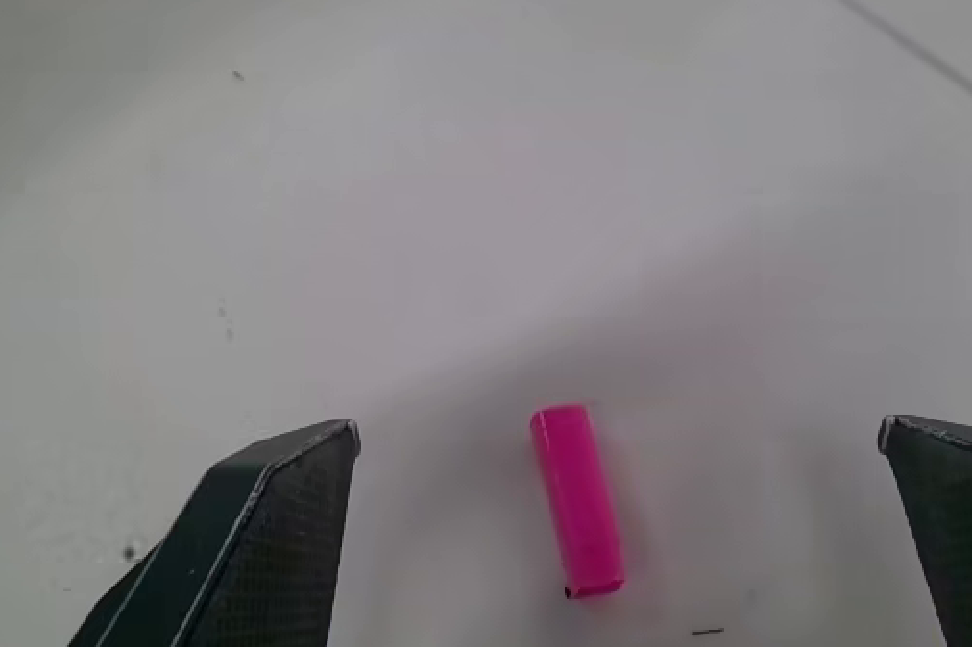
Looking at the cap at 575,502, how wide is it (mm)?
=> about 10 mm
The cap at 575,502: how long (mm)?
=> about 32 mm
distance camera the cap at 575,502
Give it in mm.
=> about 122 mm
